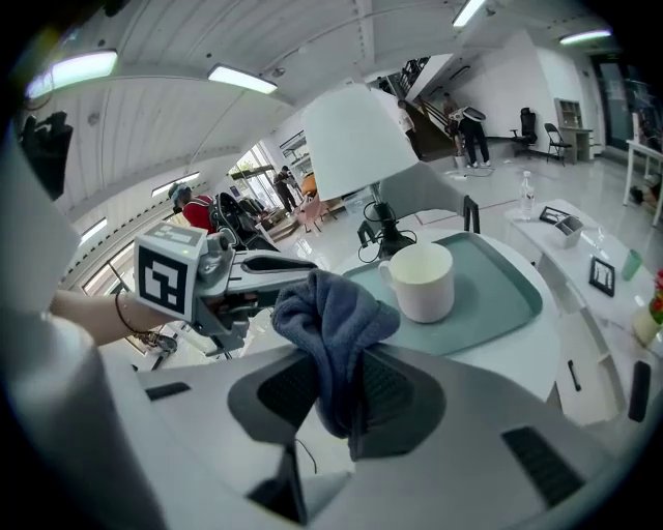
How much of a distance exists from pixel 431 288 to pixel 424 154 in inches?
191.53

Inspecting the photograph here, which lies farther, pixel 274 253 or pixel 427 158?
pixel 427 158

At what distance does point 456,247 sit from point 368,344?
0.327 meters

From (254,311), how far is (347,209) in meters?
2.923

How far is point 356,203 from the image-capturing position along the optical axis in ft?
9.095

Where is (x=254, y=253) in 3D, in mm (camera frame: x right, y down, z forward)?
(-109, -14, 198)

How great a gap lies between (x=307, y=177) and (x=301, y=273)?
308.4 centimetres

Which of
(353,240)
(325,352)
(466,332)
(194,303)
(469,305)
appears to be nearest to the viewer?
(325,352)

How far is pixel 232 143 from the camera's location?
263.4 cm

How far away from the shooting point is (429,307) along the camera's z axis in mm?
187

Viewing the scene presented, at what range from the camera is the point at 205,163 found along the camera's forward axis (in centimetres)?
245.1

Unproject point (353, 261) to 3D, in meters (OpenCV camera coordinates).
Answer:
(0.052, -0.005, 0.437)

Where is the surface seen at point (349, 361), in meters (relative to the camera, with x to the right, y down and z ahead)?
(0.009, 0.062, 0.089)

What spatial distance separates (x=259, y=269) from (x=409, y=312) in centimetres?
21.5

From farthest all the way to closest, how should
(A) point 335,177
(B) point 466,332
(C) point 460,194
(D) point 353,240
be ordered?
(D) point 353,240
(C) point 460,194
(A) point 335,177
(B) point 466,332

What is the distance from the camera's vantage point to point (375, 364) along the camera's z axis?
0.077 m

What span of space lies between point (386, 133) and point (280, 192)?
150.67 inches

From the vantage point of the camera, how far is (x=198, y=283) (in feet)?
0.390

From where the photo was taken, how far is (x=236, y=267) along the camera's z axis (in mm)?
157

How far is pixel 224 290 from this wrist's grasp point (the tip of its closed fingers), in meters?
0.099

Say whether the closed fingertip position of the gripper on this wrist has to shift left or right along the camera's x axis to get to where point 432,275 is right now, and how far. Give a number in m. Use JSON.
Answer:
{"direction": "right", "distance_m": 0.121}

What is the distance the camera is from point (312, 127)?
230 mm

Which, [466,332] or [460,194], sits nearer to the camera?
[466,332]

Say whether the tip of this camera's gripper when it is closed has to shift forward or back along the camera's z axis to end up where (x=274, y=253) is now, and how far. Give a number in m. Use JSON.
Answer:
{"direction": "forward", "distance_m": 0.104}

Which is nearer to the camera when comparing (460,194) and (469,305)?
(469,305)

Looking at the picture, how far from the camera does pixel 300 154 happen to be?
9.502ft

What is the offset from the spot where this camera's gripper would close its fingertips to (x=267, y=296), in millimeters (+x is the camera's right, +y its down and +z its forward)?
(-61, -19, 42)
